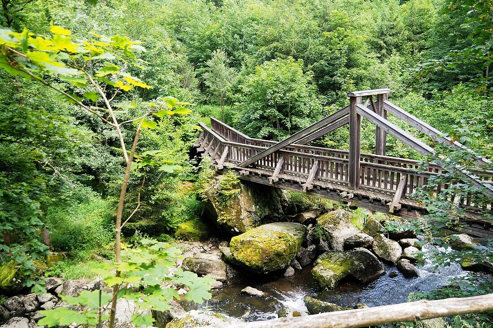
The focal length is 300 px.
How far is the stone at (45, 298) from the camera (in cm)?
705.9
